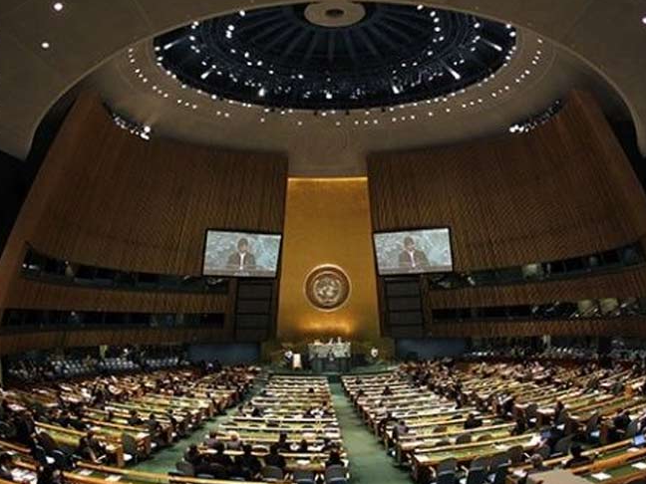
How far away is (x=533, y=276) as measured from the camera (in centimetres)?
3036

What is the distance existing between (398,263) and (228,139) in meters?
11.4

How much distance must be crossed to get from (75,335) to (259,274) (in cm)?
995

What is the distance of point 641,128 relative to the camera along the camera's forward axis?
70.1 ft

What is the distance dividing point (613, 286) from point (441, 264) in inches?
363

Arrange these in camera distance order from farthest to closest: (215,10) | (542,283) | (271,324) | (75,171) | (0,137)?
1. (271,324)
2. (542,283)
3. (75,171)
4. (0,137)
5. (215,10)

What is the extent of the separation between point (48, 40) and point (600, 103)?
68.2ft

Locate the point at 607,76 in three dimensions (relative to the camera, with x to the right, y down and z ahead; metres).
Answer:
(9.20, -5.37, 18.78)

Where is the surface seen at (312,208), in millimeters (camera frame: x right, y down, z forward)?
(-691, -2230, 39390)

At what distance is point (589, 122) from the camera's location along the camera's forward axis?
23531 mm

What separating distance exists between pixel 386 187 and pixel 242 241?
8565 mm

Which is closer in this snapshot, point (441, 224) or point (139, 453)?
point (139, 453)

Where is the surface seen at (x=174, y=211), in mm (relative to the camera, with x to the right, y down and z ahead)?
(-7773, -1599, 31255)

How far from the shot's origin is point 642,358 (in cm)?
2418

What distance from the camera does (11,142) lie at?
68.4ft

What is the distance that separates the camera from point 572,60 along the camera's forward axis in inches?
860

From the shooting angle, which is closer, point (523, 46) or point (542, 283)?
point (523, 46)

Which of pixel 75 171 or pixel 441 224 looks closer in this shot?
pixel 75 171

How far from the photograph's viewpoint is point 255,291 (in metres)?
34.3

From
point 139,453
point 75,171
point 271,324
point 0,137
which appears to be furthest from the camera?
point 271,324

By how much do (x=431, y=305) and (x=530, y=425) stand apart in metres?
19.3

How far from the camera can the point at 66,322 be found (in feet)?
88.7

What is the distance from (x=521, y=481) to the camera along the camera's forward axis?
8.25 metres
